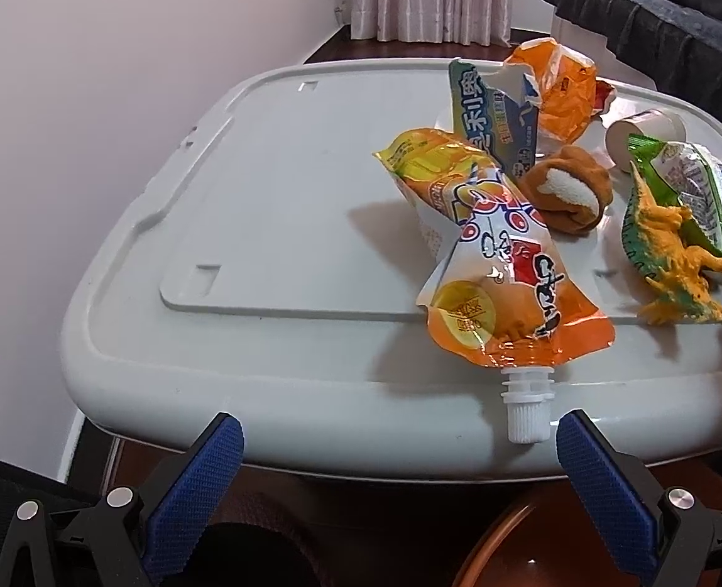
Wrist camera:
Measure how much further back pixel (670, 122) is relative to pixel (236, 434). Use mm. roughly 121mm
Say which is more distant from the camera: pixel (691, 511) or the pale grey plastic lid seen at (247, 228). the pale grey plastic lid seen at (247, 228)
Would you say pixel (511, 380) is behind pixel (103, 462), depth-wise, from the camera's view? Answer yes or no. no
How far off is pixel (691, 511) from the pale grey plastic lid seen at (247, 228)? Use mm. roughly 245mm
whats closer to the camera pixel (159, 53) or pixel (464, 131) pixel (464, 131)
